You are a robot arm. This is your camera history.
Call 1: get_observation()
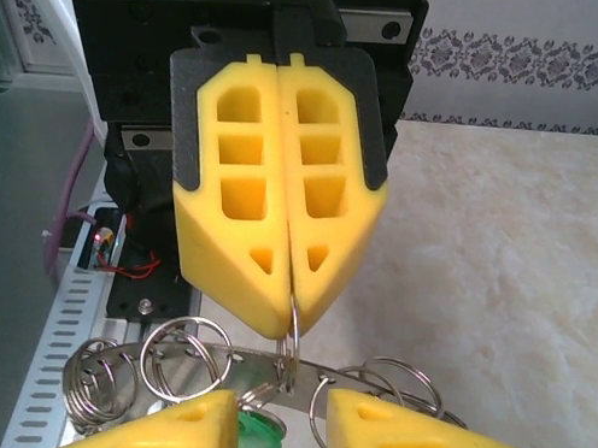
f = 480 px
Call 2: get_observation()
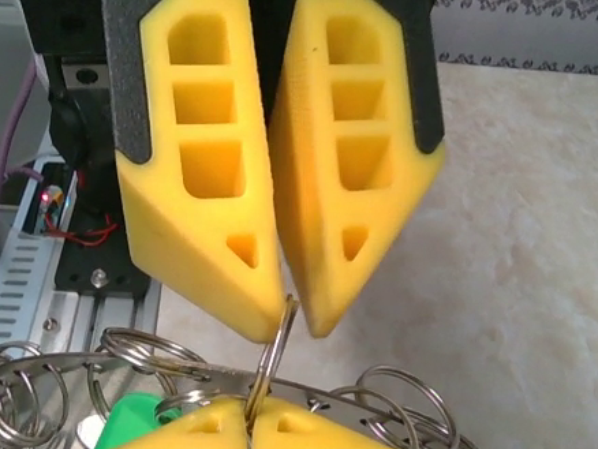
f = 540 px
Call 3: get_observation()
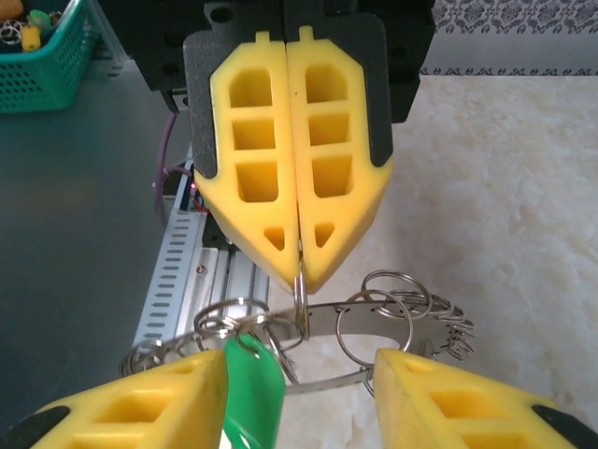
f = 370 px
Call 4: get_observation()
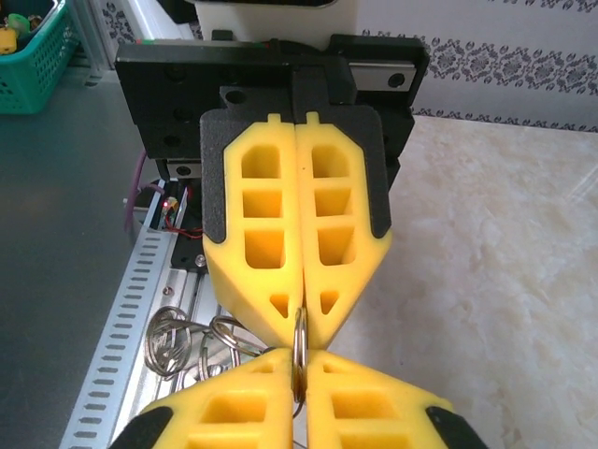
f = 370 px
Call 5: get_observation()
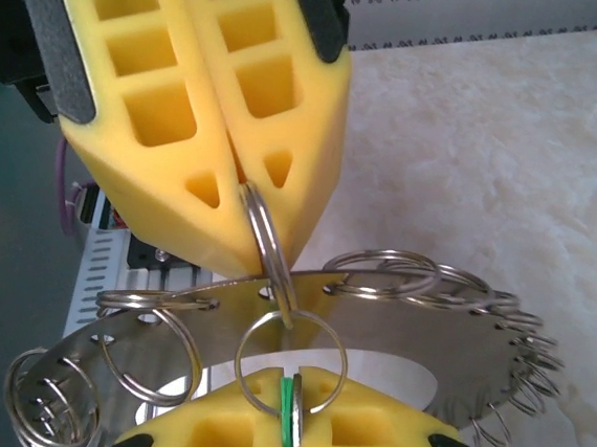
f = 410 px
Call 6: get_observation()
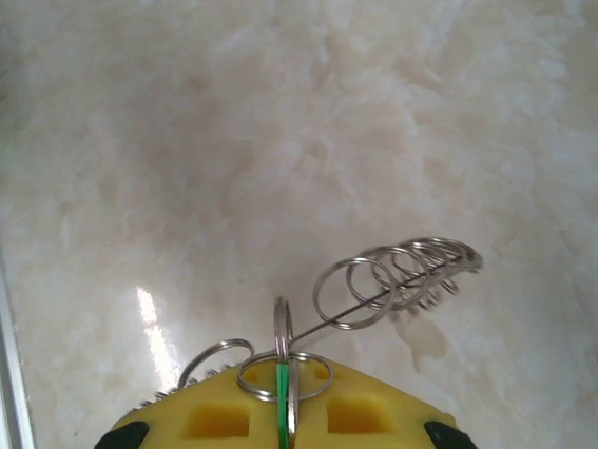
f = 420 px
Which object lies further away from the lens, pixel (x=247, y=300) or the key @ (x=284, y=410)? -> Pixel (x=247, y=300), by depth.
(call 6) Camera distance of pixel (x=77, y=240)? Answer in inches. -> It's 12.4 inches away.
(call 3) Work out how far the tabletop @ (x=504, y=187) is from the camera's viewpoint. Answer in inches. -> The depth is 18.5 inches.
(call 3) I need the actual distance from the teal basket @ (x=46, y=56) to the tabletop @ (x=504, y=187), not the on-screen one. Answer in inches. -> They're about 24.8 inches apart.
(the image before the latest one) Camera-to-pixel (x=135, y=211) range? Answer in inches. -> Close to 2.9 inches.
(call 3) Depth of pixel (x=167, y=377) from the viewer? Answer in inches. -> Pixel (x=167, y=377) sits about 2.9 inches away.
